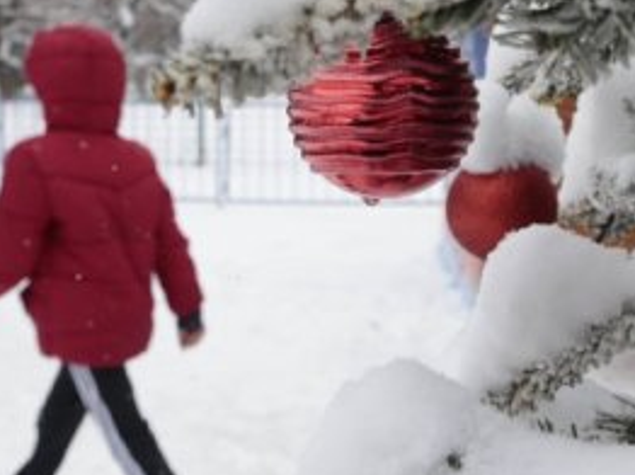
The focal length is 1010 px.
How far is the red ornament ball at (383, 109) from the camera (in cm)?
102.0
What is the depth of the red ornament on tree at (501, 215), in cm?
140.3
